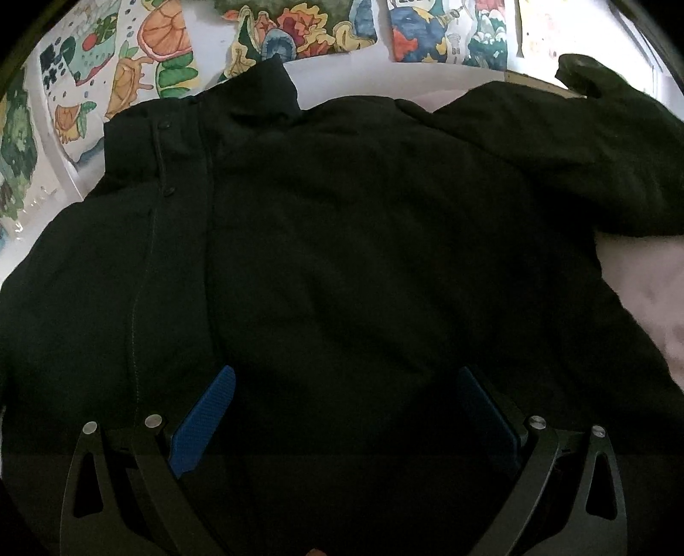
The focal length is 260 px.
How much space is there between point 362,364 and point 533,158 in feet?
0.520

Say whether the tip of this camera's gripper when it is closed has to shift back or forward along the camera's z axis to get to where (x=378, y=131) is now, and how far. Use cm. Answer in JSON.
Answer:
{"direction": "forward", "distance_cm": 3.4}

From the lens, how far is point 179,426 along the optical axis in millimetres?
61

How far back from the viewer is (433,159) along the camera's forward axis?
0.140 m

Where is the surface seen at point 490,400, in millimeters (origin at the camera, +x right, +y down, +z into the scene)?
(53, 40, 76)

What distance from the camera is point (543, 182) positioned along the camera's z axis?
0.367 ft

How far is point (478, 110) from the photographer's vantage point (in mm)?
155

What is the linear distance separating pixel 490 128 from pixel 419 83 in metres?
0.269

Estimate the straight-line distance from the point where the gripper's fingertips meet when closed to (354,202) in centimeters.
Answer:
8.5

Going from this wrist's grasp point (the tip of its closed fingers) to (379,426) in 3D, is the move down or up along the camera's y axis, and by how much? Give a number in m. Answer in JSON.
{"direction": "down", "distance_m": 0.025}

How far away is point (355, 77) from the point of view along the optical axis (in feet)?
0.946

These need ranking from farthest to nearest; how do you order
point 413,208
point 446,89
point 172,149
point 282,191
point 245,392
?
point 446,89 > point 172,149 > point 282,191 > point 413,208 > point 245,392

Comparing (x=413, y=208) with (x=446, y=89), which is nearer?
(x=413, y=208)

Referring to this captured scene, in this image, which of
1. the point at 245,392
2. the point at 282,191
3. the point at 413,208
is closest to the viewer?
the point at 245,392

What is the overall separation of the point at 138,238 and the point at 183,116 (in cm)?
15.8

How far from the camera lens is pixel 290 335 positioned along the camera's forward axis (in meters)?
0.120

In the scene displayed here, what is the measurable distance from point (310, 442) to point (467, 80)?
1.751 ft

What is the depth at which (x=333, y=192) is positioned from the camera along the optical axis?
0.481 feet

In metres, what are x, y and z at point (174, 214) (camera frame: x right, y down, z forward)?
(-0.123, -0.055, 0.157)

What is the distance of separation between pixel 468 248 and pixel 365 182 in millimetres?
70

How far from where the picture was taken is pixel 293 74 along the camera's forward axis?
26.7cm

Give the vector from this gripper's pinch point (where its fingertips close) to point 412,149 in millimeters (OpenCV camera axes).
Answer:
(46, -126, 18)

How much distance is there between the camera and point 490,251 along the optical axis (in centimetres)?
11.6

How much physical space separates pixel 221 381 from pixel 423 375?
8.7 centimetres

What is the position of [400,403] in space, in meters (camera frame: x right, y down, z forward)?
(0.026, 0.050, 0.104)

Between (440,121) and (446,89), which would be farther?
(446,89)

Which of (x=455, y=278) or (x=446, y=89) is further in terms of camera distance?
(x=446, y=89)
